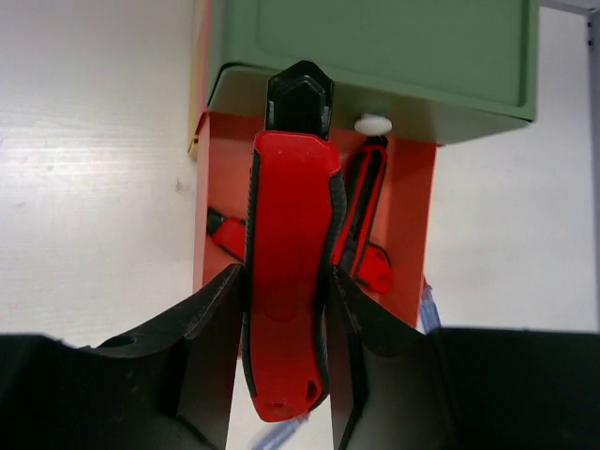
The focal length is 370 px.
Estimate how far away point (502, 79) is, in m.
0.213
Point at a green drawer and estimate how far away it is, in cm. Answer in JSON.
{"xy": [446, 67], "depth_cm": 19.8}
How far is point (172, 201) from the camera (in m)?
0.350
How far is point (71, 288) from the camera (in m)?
0.320
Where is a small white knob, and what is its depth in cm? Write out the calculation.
Location: (371, 126)
Edges: (356, 122), (391, 128)
Span in the image = sqrt((391 - 356)^2 + (128 - 122)^2) = 36 px
True span ≈ 2.2 cm
Depth = focal length * true span / span in the image = 370 * 2.2 / 36 = 22.6 cm
